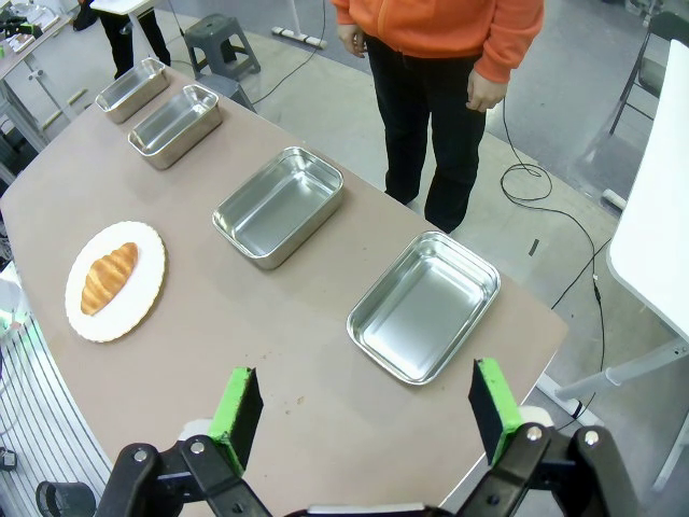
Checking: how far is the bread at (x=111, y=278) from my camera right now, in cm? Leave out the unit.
55.6
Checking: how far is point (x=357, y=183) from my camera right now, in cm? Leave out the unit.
61.8
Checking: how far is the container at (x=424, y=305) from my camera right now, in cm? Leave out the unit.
51.9
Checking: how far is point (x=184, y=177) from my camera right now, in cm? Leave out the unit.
67.6
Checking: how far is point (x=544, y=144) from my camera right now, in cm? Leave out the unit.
171.5
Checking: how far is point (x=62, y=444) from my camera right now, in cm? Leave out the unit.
60.4
